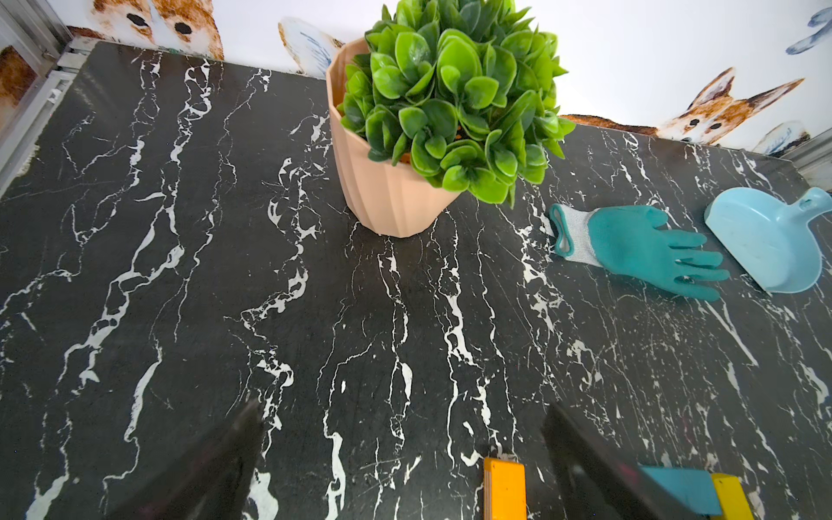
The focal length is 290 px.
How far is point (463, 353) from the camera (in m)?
0.269
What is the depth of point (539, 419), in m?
0.259
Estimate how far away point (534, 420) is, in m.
0.259
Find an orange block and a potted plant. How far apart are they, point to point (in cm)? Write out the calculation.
Orange block: at (504, 489), depth: about 22.1 cm
Potted plant: at (427, 135), depth: about 16.9 cm
Gap in the image plane: about 24.0 cm
Depth gap = 22.1 - 16.9 = 5.2 cm
Total distance = sqrt(gap in the image plane^2 + depth gap^2) = sqrt(24.0^2 + 5.2^2) = 24.6 cm
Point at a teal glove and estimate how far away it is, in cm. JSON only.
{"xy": [640, 248], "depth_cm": 33.3}
